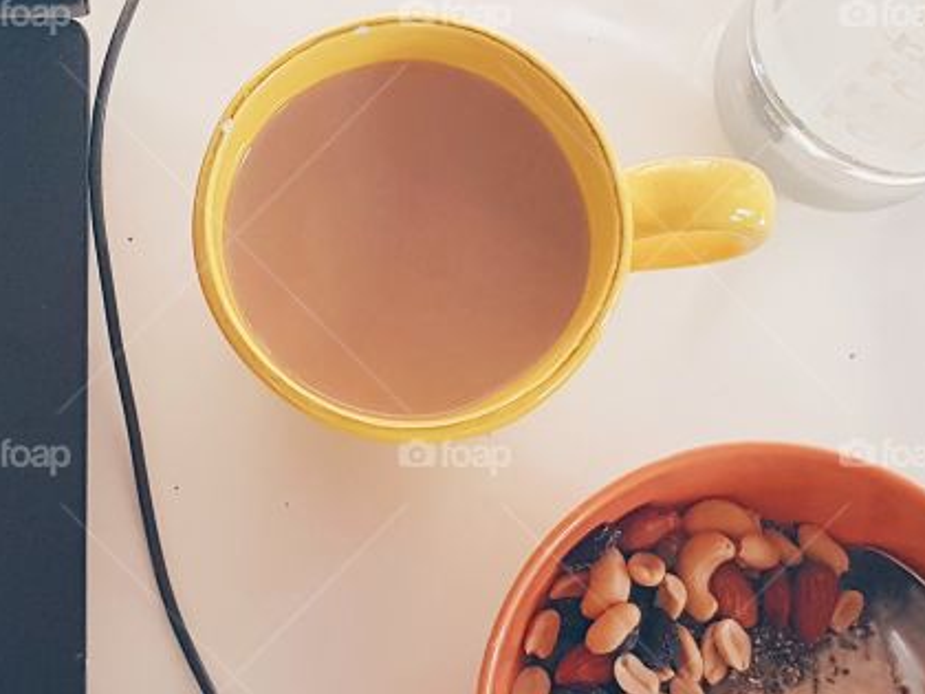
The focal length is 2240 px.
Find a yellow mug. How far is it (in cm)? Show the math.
Location: (611, 203)
Endpoints: (197, 194), (769, 225)
Span in pixels = √((769 − 197)² + (225 − 194)²) = 573 px
Actual span ≈ 13.4 cm
Distance = focal length × actual span ÷ span in pixels = 2240 × 13.4 ÷ 573 = 52.4 cm
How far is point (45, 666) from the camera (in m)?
0.555
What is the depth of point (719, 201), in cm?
52.0
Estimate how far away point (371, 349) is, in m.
0.545
